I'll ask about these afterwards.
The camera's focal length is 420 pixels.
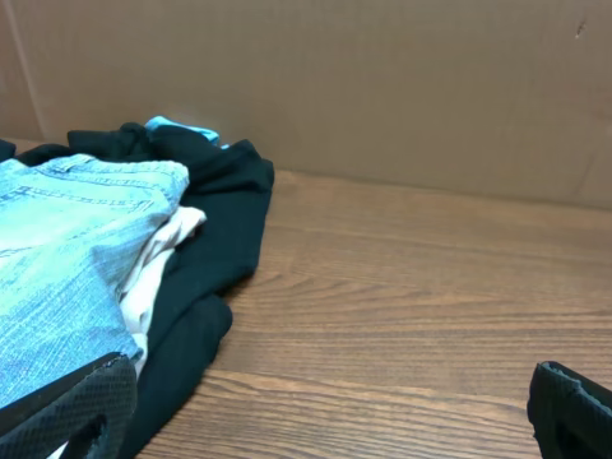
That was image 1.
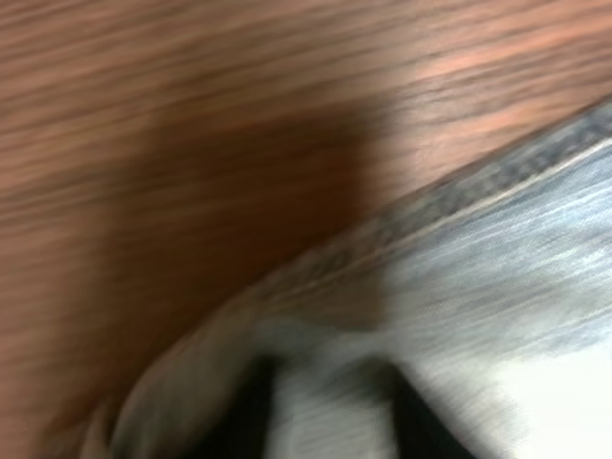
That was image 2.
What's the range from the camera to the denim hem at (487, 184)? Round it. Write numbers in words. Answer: ten centimetres
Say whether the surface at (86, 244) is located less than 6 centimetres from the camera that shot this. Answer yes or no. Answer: no
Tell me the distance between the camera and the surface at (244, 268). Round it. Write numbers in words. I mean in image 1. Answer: thirty-seven centimetres
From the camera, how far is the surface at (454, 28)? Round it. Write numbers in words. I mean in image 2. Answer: nine centimetres
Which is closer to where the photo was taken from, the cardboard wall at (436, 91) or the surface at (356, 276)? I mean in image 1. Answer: the surface at (356, 276)
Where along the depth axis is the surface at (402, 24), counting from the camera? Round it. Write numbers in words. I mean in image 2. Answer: nine centimetres
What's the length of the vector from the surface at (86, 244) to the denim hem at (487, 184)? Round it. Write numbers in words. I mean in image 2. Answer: ten centimetres
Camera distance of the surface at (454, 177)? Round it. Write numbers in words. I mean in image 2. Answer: ten centimetres
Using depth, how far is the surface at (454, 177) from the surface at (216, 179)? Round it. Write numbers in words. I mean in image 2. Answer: six centimetres
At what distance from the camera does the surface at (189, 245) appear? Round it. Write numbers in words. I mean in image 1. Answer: forty centimetres
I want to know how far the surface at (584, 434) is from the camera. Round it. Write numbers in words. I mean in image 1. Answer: seven centimetres
